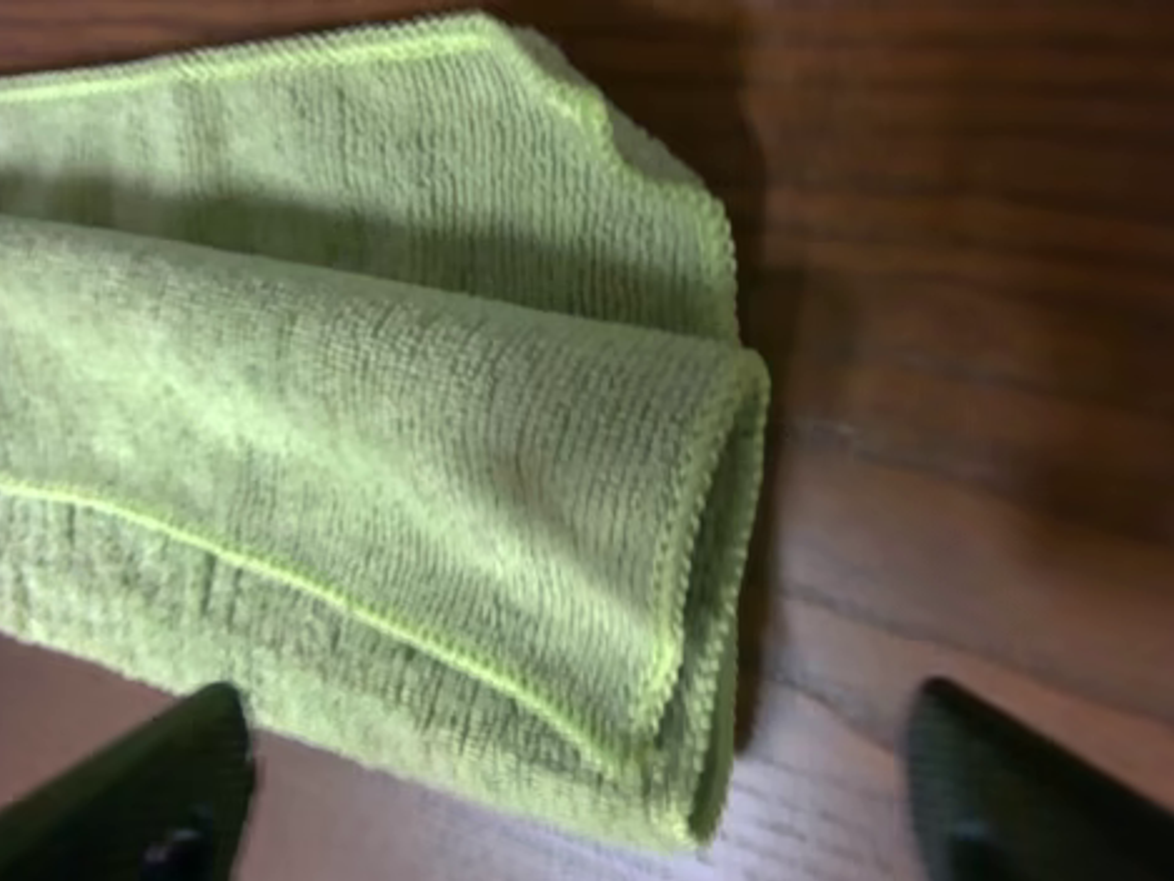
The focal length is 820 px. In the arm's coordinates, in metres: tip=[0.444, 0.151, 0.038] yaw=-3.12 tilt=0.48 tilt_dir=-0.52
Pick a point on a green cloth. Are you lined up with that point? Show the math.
Green cloth: at (269, 384)
Spot straight below the gripper: (636, 658)
Error right in the image ~ -0.063 m
Error up in the image ~ 0.036 m
Image right, in the arm's axes = (cos(yaw), sin(yaw)) = (cos(-3.12), sin(-3.12)) = (-1.000, -0.022)
Image up, in the arm's axes = (-sin(yaw), cos(yaw)) = (0.022, -1.000)
Move = error right * image right + error up * image up = -0.063 * (-1.000, -0.022) + 0.036 * (0.022, -1.000) = (0.064, -0.035) m
Goal = tip + move = (0.444, 0.151) + (0.064, -0.035) = (0.508, 0.116) m
Distance to move = sqrt(0.064**2 + (-0.035)**2) = 0.073 m
Lined up (within 0.02 m)? 0.073 >= 0.02, so no
